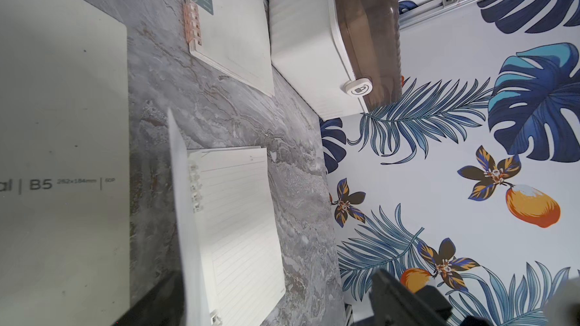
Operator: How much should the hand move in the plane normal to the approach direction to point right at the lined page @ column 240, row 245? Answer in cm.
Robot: 4.9 cm left / 12.2 cm down.
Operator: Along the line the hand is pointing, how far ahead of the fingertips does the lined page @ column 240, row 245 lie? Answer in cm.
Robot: 13.2 cm.
